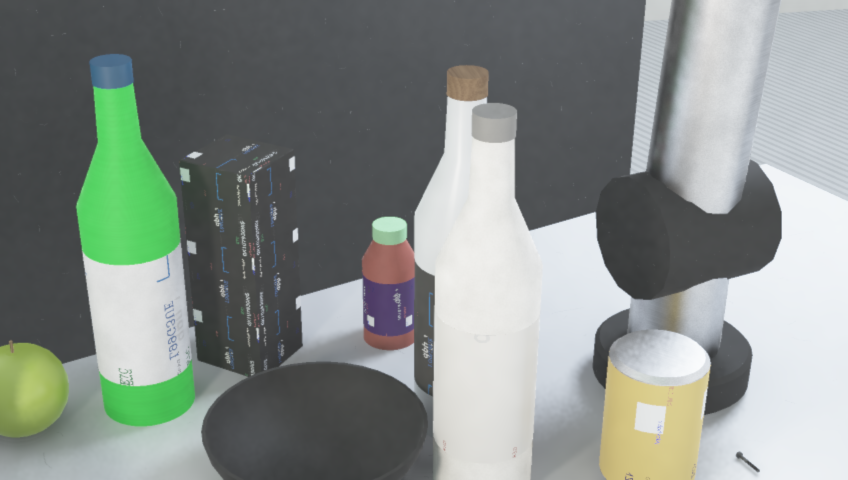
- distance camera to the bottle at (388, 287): 106.6 centimetres
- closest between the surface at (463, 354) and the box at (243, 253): the surface at (463, 354)
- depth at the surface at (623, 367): 87.4 centimetres
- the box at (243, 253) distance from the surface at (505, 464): 28.2 centimetres
